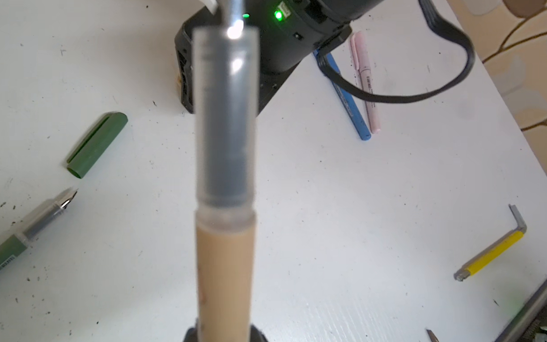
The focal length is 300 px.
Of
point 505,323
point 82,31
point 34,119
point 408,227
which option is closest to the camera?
point 34,119

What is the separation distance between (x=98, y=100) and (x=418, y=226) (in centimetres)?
35.8

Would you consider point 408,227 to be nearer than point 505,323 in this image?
Yes

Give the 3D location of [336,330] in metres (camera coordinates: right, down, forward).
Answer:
(0.052, 0.131, 0.275)

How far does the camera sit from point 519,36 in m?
0.620

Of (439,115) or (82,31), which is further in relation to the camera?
(439,115)

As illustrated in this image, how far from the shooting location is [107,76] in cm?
23.4

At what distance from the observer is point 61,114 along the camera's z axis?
0.206 m

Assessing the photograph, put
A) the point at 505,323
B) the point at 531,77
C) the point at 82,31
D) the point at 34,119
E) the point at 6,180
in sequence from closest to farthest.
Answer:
the point at 6,180 → the point at 34,119 → the point at 82,31 → the point at 505,323 → the point at 531,77

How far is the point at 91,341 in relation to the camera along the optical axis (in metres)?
0.176

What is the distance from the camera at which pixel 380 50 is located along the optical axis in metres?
0.457

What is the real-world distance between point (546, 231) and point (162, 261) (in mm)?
569

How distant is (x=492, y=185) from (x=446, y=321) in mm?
225

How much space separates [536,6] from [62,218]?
2.534 ft

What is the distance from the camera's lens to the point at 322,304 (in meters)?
0.276

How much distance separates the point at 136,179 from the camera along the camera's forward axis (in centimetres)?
22.1

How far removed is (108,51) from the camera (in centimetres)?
24.2

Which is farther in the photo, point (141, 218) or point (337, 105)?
point (337, 105)

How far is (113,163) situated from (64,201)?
1.70 inches

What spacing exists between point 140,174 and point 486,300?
41.1cm

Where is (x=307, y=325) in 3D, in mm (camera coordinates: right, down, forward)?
(26, 123, 262)

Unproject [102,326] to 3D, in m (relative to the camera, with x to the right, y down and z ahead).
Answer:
(-0.114, 0.097, 0.181)

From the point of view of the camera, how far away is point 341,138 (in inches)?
14.05
